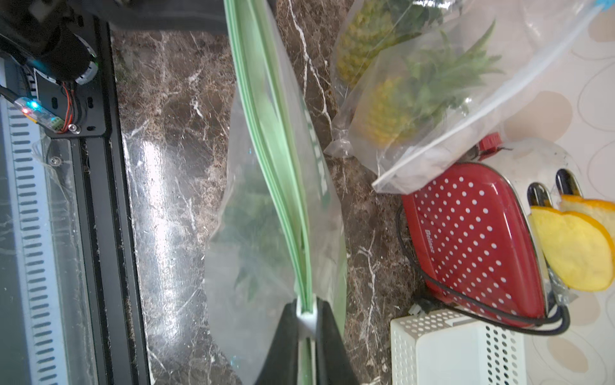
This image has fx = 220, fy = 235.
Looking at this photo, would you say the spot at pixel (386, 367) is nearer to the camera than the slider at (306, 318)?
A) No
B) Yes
A)

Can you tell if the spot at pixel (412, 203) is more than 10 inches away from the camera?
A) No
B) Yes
B)

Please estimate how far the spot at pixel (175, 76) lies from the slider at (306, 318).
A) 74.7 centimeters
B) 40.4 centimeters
B)

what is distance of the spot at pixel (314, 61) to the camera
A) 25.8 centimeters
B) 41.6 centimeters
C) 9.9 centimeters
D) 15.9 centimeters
B)

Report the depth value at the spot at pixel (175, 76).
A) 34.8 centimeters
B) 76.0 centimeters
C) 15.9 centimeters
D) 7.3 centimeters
A)

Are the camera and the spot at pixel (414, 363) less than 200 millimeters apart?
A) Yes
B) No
B)

